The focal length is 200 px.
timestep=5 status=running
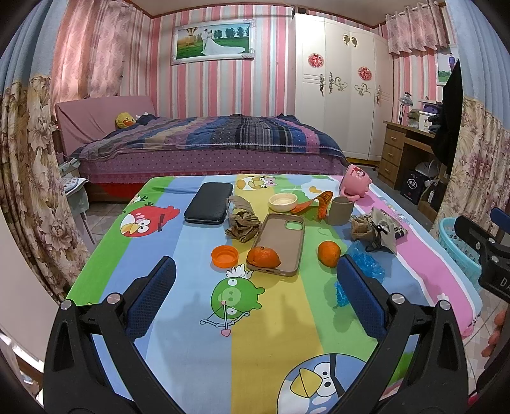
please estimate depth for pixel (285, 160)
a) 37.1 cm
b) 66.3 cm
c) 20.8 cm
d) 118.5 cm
d

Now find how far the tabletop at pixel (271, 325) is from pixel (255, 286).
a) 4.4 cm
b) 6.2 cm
b

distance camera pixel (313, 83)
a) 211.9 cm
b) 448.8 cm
a

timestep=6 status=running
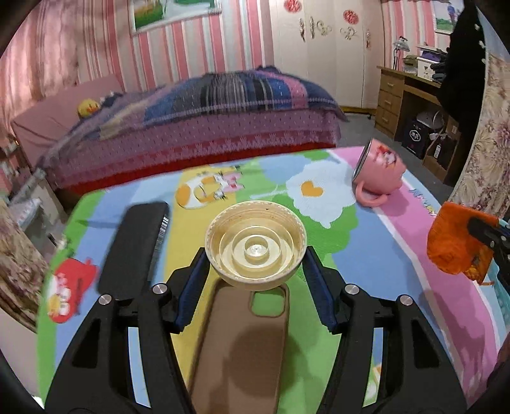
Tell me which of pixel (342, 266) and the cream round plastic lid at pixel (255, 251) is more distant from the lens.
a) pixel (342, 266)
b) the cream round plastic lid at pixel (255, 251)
a

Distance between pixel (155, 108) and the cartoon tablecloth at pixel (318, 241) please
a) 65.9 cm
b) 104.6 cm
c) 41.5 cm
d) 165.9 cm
b

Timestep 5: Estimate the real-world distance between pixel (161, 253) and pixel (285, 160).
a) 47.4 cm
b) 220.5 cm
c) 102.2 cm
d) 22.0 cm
c

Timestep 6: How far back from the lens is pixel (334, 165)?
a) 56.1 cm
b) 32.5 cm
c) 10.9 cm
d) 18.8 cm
b

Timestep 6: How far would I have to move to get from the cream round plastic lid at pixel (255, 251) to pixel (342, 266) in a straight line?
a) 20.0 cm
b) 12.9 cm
b

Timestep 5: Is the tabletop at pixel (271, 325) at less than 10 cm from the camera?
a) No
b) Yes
a

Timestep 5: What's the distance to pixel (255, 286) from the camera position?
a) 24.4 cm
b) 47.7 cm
a

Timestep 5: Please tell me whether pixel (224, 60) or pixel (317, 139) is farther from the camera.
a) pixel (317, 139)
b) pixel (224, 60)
b

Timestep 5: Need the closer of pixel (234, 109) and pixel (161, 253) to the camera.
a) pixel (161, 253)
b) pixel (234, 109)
a

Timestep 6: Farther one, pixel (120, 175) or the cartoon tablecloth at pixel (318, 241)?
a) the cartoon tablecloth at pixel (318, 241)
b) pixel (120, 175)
b

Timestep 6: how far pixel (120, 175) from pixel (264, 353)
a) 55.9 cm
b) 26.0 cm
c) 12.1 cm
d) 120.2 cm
d

